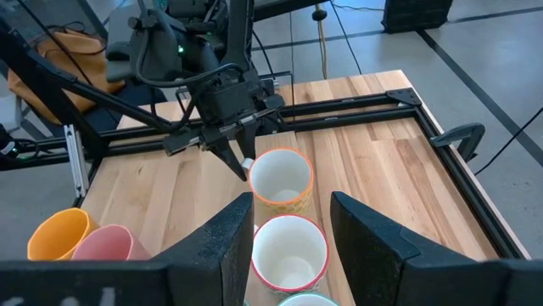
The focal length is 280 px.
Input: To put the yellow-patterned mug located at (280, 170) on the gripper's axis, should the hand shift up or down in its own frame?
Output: down
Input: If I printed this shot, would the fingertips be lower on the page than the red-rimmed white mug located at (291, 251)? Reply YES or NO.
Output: NO
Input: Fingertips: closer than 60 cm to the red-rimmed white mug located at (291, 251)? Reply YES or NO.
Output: YES
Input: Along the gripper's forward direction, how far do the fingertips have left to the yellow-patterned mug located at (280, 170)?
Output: about 26.3 cm
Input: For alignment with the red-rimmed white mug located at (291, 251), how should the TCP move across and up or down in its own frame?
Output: right by 1.9 cm, down by 19.2 cm
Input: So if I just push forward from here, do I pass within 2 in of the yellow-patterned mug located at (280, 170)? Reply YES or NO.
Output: NO
